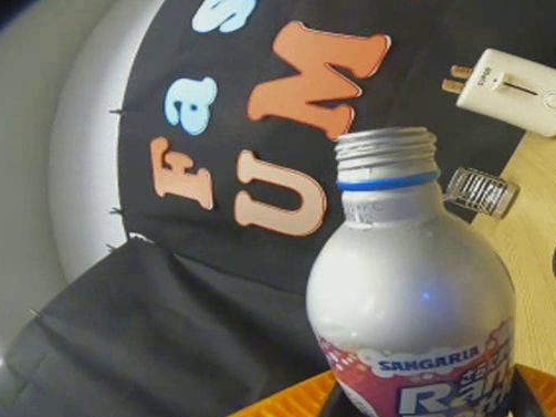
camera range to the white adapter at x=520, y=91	404 millimetres
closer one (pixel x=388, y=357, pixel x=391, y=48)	Pixel x=388, y=357
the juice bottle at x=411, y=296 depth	83 millimetres
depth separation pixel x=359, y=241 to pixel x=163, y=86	1019 millimetres
